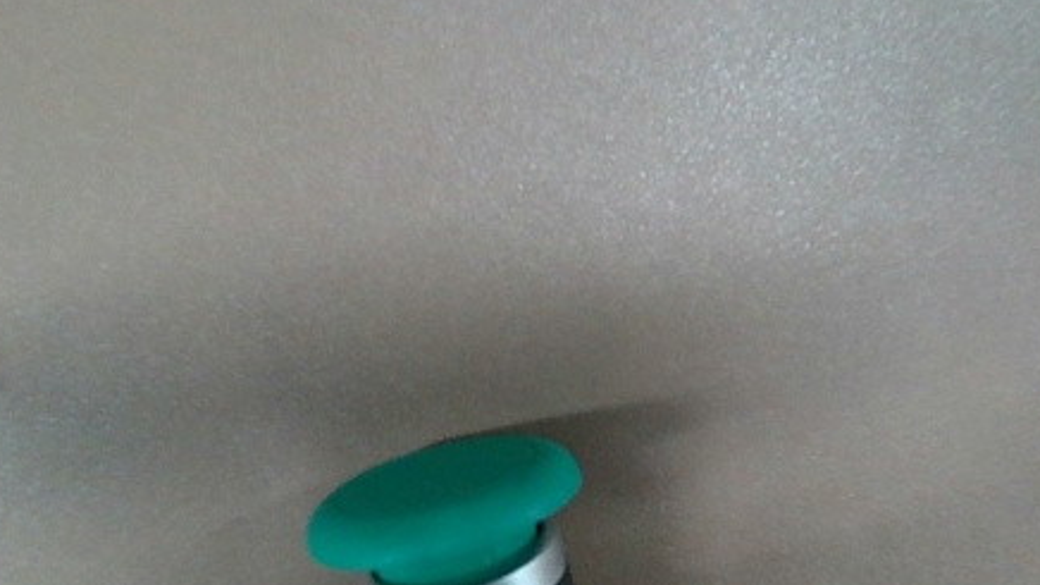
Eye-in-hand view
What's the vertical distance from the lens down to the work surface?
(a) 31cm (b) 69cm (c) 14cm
c
